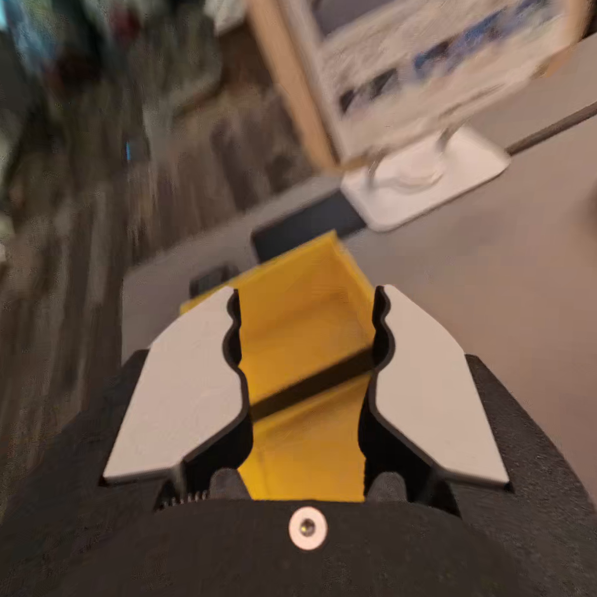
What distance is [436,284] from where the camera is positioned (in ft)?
1.336

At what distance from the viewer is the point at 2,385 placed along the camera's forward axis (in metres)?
1.777

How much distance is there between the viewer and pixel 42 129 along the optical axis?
3.881m

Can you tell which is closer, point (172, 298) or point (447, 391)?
point (447, 391)

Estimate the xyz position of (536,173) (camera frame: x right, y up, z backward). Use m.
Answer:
(0.348, 0.181, -0.445)

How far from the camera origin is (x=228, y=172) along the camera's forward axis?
2.137 metres

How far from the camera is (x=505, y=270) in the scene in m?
0.385

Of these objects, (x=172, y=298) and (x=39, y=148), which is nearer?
(x=172, y=298)

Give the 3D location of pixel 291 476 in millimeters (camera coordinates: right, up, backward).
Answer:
(-6, -199, -342)

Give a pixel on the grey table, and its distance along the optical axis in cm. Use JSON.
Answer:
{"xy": [544, 299], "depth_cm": 35.1}

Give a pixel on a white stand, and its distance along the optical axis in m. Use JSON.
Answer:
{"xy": [423, 178], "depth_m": 0.501}

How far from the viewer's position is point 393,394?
76 mm

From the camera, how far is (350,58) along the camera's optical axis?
33.1 centimetres

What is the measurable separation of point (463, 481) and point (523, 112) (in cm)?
67.2

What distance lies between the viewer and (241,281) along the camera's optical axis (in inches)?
15.15

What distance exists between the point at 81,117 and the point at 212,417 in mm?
5149

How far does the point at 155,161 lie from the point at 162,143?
0.795 ft

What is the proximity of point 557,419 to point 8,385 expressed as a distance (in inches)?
93.11

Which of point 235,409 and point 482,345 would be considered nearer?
point 235,409

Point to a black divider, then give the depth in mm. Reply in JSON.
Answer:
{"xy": [310, 383], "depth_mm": 335}
